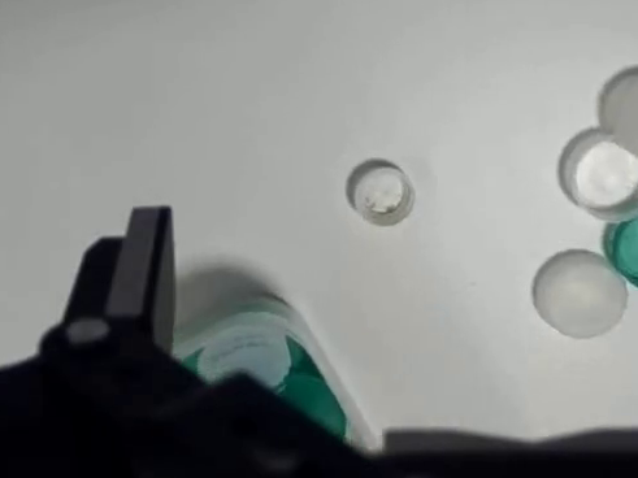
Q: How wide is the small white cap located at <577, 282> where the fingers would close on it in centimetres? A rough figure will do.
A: 4 cm or so.
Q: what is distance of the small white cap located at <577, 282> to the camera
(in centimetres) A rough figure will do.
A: Close to 41 cm.
